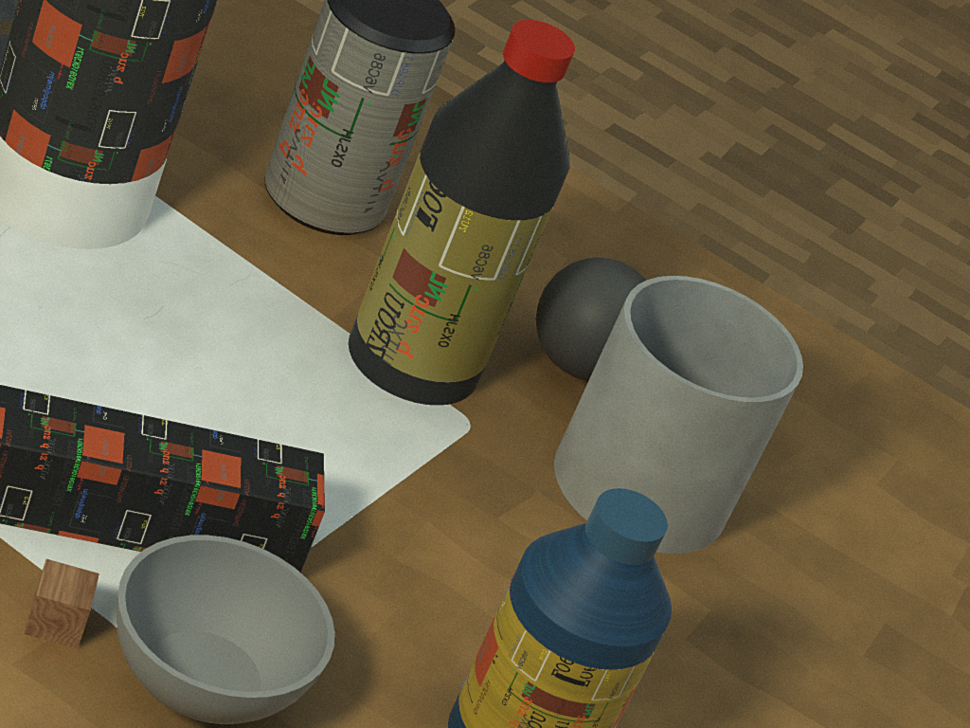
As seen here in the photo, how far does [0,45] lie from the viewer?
2.549 meters

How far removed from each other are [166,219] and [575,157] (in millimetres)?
1702

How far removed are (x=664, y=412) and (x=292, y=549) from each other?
0.185 meters

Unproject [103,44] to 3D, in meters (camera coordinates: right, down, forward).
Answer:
(-0.173, -0.145, 1.254)

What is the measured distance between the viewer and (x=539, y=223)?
127.2 centimetres

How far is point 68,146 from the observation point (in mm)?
1289

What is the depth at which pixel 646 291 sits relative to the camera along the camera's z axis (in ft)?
4.231

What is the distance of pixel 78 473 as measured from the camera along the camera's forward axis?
1149mm

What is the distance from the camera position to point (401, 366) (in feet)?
4.298

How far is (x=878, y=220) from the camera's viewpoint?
124.16 inches

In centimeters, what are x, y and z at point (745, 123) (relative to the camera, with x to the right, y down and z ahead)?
(30.5, -28.1, 322.4)

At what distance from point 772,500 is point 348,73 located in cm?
29.5

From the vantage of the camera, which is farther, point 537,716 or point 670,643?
point 670,643

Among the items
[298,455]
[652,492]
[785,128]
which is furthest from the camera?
[785,128]

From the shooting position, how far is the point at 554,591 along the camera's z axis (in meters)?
1.091

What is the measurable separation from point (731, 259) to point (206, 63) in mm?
1557

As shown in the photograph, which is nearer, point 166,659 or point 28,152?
point 166,659
